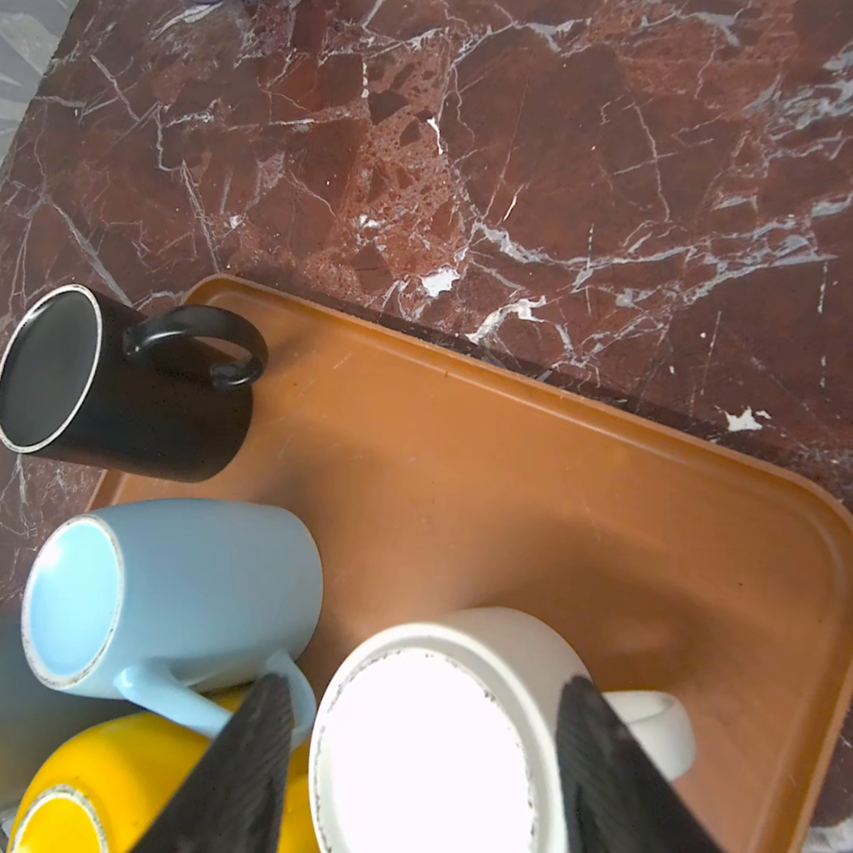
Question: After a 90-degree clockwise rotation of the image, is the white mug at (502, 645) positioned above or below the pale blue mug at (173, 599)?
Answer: Below.

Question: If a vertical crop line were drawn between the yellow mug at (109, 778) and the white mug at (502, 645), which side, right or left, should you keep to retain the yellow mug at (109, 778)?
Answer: Left.

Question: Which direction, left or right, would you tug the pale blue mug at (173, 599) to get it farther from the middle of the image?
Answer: Left.

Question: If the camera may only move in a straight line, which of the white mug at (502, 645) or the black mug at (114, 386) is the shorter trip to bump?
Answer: The white mug.

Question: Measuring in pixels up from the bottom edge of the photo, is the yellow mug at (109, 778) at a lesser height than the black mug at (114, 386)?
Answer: Yes.

